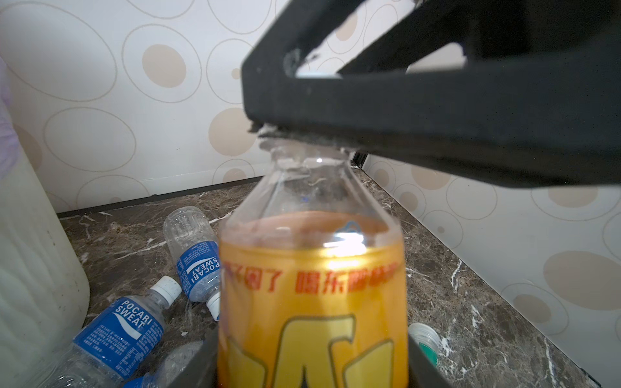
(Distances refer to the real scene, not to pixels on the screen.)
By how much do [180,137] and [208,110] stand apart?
7.1 centimetres

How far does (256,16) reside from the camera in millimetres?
360

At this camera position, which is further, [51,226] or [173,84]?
[173,84]

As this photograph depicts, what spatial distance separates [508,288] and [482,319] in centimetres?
16.9

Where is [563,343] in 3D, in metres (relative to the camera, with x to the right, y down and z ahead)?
(0.515, 0.282, 0.436)

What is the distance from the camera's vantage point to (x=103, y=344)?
200mm

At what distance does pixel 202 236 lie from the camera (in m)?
0.31

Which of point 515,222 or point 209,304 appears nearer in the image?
point 209,304

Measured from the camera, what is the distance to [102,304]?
10.78 inches

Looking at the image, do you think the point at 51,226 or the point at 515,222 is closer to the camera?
the point at 51,226

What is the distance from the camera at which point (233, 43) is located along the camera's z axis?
0.37m

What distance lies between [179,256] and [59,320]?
0.375 ft

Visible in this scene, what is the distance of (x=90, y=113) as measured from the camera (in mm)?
321

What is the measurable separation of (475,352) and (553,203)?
11.93 inches

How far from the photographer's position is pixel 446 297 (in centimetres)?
41.0

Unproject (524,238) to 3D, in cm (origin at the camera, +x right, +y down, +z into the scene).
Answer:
(45.4, 8.6, 45.4)

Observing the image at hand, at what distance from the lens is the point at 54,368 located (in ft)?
0.60

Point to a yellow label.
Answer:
(313,296)
